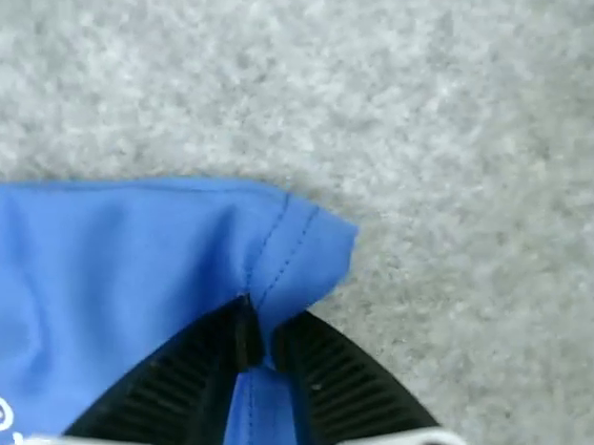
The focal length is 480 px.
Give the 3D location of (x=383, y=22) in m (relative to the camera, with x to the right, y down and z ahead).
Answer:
(0.018, -0.042, 0.102)

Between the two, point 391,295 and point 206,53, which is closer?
point 206,53

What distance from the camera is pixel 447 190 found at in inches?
4.57

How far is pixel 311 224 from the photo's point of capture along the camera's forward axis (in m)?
0.112

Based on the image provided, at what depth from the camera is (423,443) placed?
76 millimetres

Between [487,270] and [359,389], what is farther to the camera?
[487,270]

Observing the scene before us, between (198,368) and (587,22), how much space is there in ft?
0.361

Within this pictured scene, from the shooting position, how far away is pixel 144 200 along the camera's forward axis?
0.107m

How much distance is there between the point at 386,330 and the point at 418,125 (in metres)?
0.055

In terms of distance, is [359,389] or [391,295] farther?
[391,295]

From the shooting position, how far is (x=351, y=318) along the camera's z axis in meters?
0.127

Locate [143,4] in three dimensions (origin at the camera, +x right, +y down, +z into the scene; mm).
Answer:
(-32, -45, 98)

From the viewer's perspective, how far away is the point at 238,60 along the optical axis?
10.3cm

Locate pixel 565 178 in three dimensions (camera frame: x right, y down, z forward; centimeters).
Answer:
(6.4, -1.0, 11.7)

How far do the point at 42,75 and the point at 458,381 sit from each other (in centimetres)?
13.1

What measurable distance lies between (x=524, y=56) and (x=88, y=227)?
0.340 ft

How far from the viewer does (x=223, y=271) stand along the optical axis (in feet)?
0.378

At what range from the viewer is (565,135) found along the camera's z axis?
113mm

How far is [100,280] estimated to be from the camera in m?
0.112

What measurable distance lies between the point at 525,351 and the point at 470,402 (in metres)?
0.021
